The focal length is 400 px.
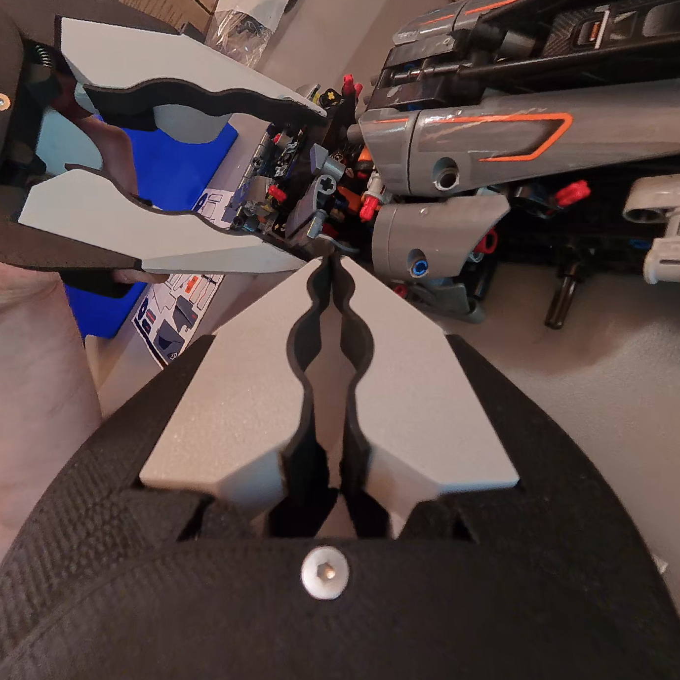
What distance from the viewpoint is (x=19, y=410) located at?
0.259 m

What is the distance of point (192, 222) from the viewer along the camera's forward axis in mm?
143

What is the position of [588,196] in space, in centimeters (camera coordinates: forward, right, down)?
(10.2, 6.5, -3.8)

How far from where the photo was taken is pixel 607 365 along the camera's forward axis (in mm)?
118

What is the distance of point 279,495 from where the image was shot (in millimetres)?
78

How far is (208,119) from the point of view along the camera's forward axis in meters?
0.175

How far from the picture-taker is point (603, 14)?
8.5 cm

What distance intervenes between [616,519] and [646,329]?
74mm

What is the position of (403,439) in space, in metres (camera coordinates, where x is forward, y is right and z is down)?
(0.073, 0.011, 0.017)

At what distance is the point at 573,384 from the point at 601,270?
37mm

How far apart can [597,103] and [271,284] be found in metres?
0.198

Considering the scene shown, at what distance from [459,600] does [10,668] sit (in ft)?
0.161

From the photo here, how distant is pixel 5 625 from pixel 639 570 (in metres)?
0.081

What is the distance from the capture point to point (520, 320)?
139mm

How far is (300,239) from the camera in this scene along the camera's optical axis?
153 millimetres

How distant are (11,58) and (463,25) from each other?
147 mm

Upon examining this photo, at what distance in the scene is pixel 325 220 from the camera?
5.69 inches

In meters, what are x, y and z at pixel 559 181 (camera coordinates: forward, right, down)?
(0.102, 0.058, -0.043)
